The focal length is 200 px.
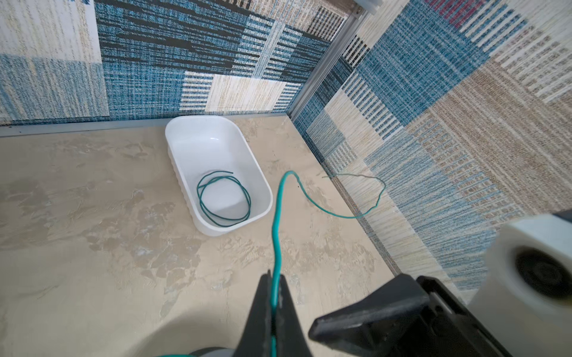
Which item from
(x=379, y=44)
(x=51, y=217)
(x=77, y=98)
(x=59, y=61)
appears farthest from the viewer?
(x=379, y=44)

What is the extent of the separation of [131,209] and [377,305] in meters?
0.381

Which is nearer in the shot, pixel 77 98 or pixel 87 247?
pixel 87 247

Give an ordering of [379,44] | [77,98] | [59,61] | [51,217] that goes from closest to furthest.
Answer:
[51,217], [59,61], [77,98], [379,44]

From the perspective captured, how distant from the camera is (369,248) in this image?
1.937ft

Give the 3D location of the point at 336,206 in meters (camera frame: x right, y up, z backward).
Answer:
(0.189, -0.097, -0.614)

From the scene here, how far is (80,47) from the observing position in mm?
315

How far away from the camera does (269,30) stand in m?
0.469

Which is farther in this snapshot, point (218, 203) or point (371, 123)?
point (371, 123)

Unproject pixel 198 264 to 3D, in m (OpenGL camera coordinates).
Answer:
(-0.134, -0.151, -0.351)

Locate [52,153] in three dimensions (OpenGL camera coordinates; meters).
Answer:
(-0.368, 0.029, -0.331)

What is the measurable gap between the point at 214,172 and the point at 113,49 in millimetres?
262

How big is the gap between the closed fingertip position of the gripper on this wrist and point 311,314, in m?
0.385

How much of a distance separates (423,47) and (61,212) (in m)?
0.772

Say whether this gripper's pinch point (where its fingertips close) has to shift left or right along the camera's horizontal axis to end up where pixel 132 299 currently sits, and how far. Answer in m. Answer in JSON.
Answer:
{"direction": "left", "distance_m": 0.203}

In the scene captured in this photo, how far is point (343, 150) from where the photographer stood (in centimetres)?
68.3

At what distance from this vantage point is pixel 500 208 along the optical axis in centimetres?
43.4

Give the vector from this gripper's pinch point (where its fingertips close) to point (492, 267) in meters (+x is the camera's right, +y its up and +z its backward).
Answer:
(0.115, 0.004, -0.011)

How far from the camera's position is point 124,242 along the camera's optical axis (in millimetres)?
316

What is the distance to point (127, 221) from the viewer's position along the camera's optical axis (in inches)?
13.13

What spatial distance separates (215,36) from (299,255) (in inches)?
18.94

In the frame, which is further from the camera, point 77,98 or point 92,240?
point 77,98

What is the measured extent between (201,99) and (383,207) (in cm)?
60.7

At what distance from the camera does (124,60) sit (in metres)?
0.362

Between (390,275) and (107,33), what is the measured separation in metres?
0.814

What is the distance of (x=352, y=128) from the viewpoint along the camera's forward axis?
2.110 feet

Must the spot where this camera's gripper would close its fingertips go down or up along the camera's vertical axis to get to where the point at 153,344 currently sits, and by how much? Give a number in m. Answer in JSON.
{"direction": "down", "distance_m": 0.170}
